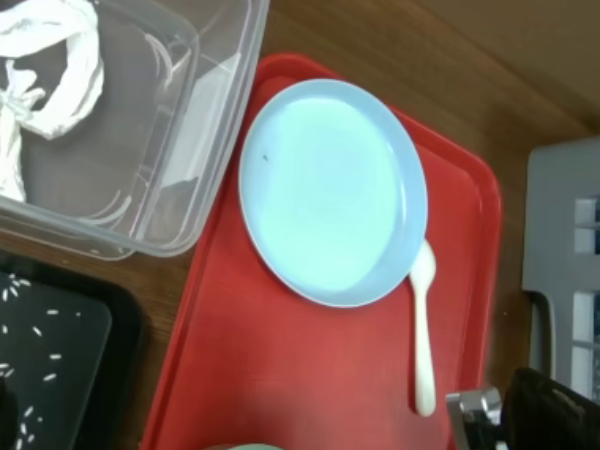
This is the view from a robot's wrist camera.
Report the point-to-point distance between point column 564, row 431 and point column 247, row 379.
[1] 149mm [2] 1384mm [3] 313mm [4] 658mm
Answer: 3
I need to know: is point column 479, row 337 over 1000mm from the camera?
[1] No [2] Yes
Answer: 1
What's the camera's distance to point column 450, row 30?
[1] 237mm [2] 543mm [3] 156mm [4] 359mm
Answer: 2
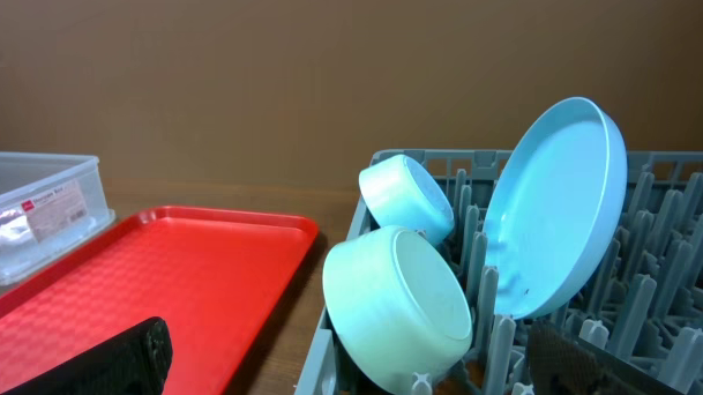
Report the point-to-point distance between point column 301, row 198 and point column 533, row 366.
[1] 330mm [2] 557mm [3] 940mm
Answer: 2
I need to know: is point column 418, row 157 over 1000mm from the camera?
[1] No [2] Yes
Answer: 1
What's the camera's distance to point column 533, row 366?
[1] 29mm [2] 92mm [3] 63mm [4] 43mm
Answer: 2
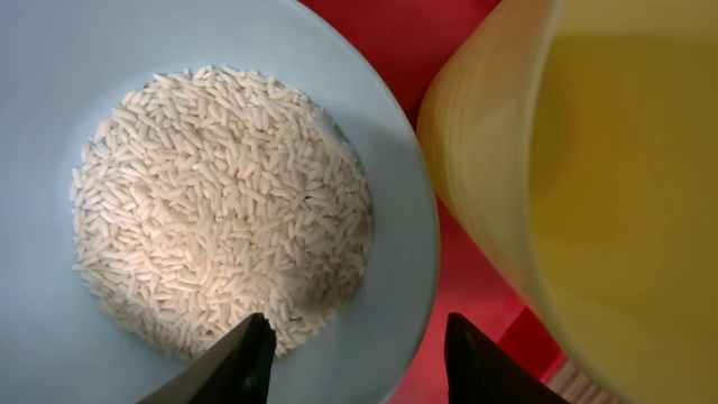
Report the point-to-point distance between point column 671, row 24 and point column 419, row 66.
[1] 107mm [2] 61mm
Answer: 2
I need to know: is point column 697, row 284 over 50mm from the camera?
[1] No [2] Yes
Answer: 2
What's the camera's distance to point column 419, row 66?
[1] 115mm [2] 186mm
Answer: 1
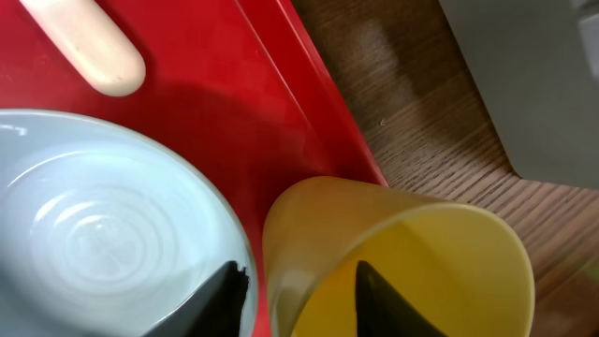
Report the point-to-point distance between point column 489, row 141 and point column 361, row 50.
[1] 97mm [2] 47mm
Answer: 1
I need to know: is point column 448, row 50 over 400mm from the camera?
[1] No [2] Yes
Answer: 1
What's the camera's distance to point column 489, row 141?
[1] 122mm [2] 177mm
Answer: 2
